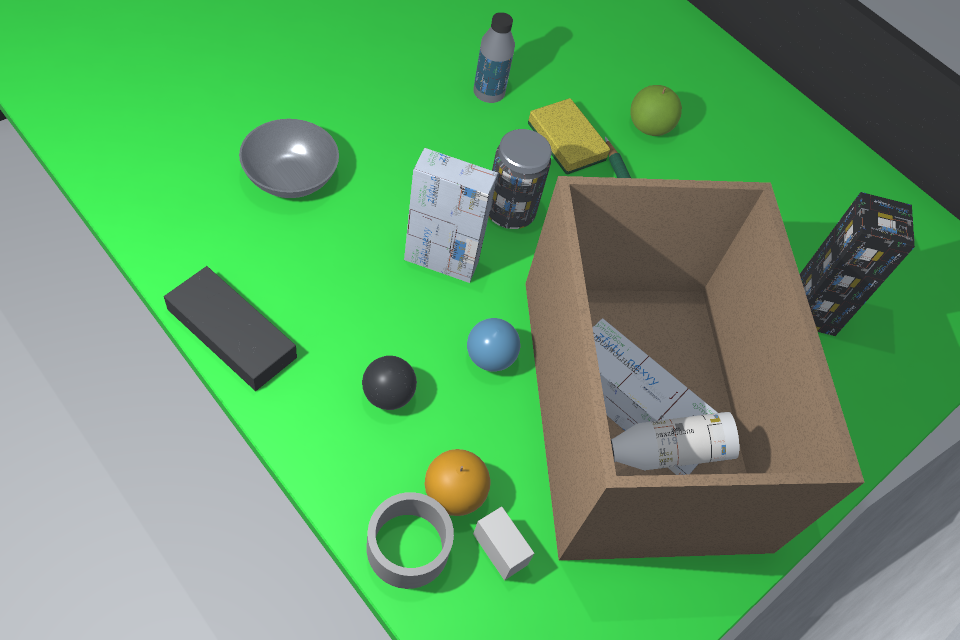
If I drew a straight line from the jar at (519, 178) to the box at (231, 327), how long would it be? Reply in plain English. The 3D distance between the jar at (519, 178) and the box at (231, 327) comes to 41.0 cm.
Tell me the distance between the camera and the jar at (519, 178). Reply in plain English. In camera coordinates, the jar at (519, 178) has a depth of 118.2 cm.
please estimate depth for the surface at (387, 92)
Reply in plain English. Measured from the camera, the surface at (387, 92) is 138.9 cm away.
